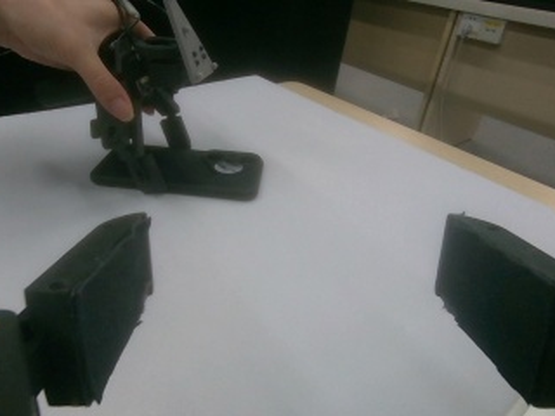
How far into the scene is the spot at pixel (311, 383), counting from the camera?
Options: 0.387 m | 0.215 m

0.215 m

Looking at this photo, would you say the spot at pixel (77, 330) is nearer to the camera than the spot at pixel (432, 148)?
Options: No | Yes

Yes

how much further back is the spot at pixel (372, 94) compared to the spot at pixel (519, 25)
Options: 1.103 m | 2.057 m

1.103 m

